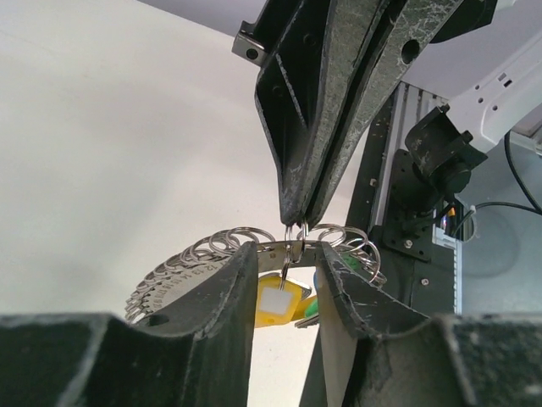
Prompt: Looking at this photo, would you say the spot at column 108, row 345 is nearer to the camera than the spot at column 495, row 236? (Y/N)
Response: Y

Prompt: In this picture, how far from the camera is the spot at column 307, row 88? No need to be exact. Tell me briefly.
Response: Looks like 16 cm.

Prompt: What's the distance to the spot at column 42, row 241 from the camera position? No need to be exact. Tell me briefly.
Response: 40 cm.

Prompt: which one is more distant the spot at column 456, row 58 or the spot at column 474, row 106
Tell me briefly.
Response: Looks like the spot at column 456, row 58.

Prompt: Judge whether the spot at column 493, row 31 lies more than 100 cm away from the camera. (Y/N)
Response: N

